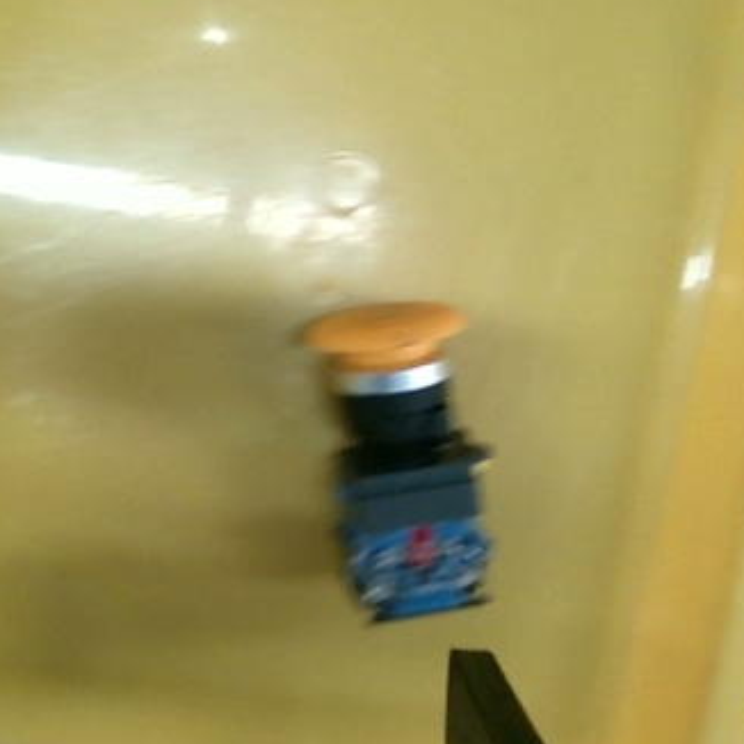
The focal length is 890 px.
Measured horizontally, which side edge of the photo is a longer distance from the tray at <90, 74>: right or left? right
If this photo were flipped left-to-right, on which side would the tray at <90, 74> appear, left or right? right
